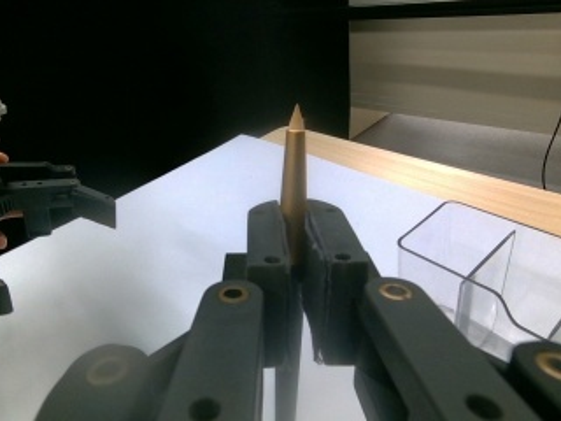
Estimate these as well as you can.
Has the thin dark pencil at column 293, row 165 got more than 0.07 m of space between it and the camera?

Yep

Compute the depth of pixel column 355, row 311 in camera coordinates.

0.081 m

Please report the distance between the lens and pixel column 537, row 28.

1.196 m

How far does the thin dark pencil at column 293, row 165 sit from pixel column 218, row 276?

0.305 m

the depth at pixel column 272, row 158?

0.581 m

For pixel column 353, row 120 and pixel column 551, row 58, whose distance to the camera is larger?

Pixel column 353, row 120

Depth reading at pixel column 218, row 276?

0.388 m

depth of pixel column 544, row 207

0.422 m

